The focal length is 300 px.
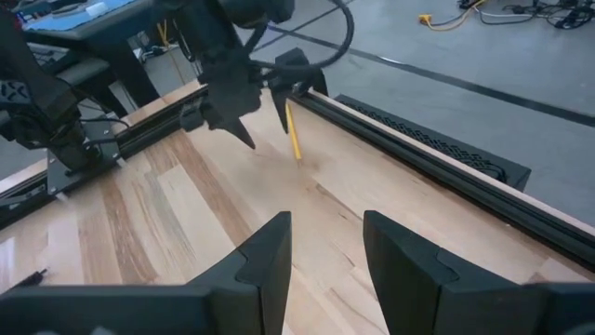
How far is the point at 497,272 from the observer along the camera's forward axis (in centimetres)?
27.1

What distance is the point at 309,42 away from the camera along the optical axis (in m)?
2.968

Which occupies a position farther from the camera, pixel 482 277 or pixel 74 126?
pixel 74 126

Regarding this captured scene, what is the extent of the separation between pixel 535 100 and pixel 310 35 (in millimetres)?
2094

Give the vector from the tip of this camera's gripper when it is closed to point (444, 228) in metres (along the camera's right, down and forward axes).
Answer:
(0.142, 0.043, 0.204)

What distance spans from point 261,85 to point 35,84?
0.335 m

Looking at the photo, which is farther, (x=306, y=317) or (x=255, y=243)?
(x=306, y=317)

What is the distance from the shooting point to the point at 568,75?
1747 millimetres

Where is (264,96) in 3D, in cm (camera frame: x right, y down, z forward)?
(-6.7, -14.5, 60.0)

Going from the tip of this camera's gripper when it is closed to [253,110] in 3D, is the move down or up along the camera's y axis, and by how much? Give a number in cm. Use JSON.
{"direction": "up", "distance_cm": 8.7}

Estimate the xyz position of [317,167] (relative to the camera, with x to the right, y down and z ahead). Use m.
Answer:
(0.027, -0.002, 0.422)

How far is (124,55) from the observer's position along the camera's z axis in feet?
2.799

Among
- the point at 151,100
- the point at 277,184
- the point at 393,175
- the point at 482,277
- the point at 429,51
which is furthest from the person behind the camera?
the point at 429,51

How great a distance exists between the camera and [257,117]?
55.2 cm

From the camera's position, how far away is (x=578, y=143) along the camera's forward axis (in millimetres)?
1399

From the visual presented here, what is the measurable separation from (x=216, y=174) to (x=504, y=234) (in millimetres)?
374

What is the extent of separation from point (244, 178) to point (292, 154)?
0.256 ft

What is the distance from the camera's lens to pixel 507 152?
4.795 ft

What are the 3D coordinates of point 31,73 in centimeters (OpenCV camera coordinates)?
(-36.9, -13.2, 41.4)

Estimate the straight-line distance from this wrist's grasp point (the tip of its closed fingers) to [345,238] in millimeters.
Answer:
234

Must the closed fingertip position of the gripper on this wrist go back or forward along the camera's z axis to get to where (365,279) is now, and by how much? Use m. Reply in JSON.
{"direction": "forward", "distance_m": 0.186}

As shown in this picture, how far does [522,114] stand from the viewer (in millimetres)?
1615

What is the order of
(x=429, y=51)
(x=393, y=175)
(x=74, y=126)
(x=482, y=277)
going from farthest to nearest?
(x=429, y=51) > (x=74, y=126) > (x=393, y=175) > (x=482, y=277)

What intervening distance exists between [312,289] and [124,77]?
870 mm

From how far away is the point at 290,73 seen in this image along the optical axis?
0.375 meters

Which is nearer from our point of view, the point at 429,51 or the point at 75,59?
the point at 75,59

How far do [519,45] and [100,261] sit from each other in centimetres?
267.2
